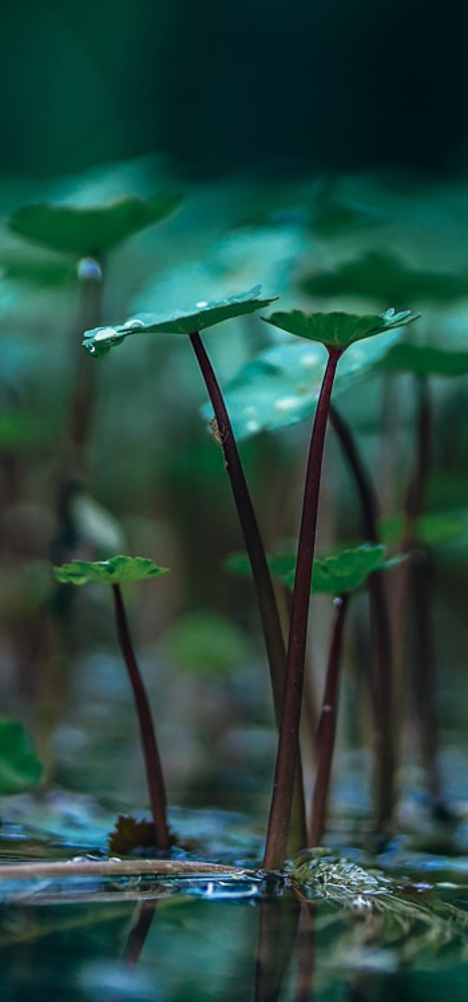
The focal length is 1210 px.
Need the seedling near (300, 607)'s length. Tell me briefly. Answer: A ruler laid along the seedling near (300, 607) would read about 9.1 centimeters.
